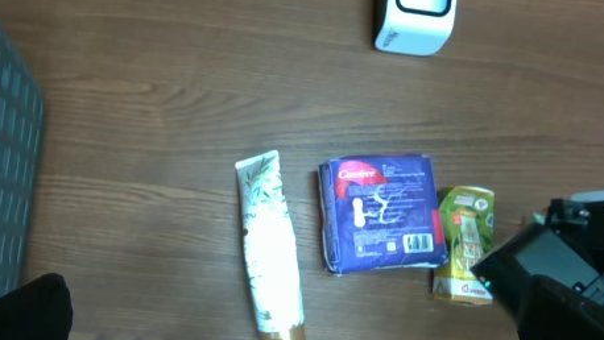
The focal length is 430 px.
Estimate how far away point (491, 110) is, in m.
0.58
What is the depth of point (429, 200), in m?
0.47
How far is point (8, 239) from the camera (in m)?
0.39
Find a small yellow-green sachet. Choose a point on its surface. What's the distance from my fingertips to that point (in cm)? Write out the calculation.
Where the fingertips would meet: at (284, 298), depth ~ 9.5 cm
Small yellow-green sachet: at (464, 243), depth ~ 48.9 cm
Forward = object depth - fingertip depth = 48.9 - 9.5 = 39.4 cm
Right of the fingertips ~ 20.2 cm
Down from the fingertips ~ 7.6 cm
Total distance = sqrt(forward**2 + right**2 + down**2) = sqrt(39.4**2 + 20.2**2 + 7.6**2) = 44.9 cm
